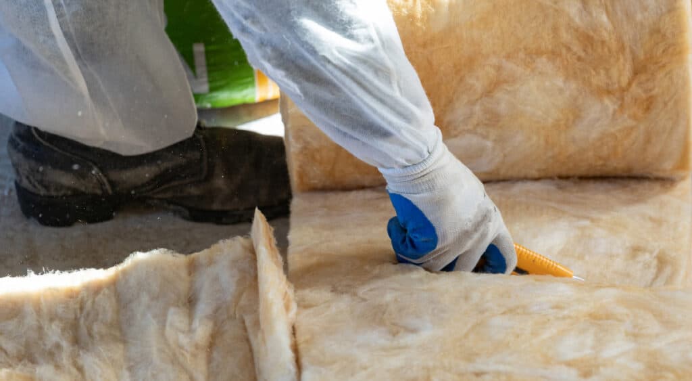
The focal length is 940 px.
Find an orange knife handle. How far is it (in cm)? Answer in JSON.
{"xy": [539, 264], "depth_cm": 86.9}
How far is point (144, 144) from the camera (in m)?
1.120
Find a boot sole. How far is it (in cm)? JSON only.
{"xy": [112, 204], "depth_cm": 115.7}
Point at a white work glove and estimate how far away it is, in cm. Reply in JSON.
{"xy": [446, 217], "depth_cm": 79.4}
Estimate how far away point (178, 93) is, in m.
1.128
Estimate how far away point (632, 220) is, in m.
0.946
